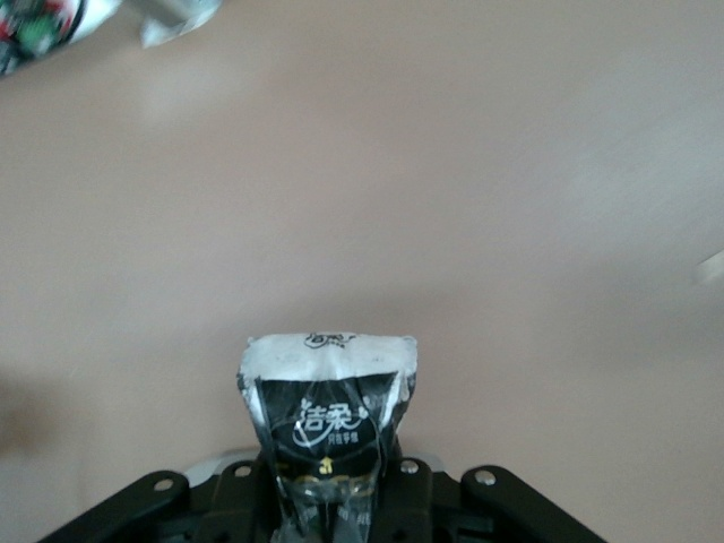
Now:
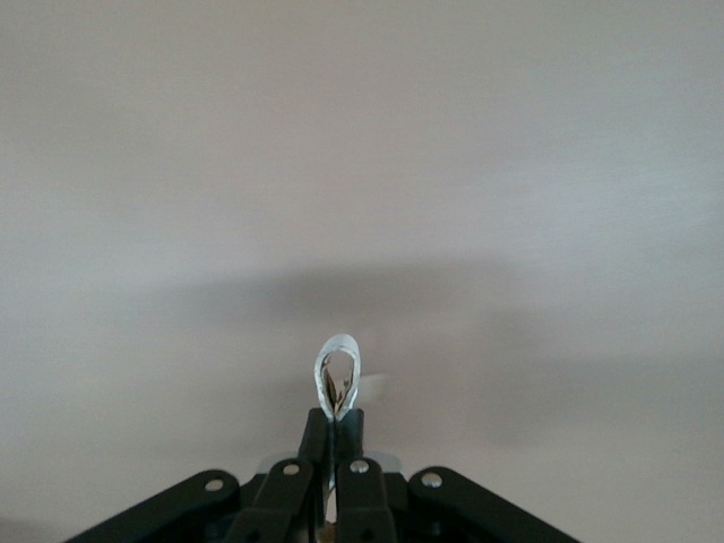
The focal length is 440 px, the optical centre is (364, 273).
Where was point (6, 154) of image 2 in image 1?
[326, 137]
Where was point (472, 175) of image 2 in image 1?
out of view
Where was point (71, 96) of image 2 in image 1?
[384, 79]
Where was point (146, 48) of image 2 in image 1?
[453, 27]
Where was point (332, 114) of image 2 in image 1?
[641, 52]
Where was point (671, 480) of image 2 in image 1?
out of view
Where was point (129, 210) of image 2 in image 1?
[451, 164]
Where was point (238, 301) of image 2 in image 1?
[567, 223]
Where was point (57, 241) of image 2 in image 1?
[382, 202]
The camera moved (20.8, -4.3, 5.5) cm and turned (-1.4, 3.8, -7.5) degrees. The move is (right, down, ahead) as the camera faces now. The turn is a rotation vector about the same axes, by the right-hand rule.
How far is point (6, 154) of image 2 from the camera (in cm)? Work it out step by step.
Match in image 1: (326, 137)
Lens distortion: small
Without the rotation = (326, 137) rotated by (1.4, -3.8, 7.5) degrees = (315, 118)
Parallax in x = 315 − 6 = 309 px
Pixels from centre = 315 − 364 = -49 px
Depth = (focal length × move right − pixels from centre × move ahead) ÷ parallax = (440 × 20.8 − (-49) × 5.5) ÷ 309 = (9152 − (-269.5)) ÷ 309 = 9421.5 ÷ 309 = 30.5 cm
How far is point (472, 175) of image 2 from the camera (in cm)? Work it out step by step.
Match in image 1: out of view, so can't triangulate
Depth by eye ≈ 23.7 cm
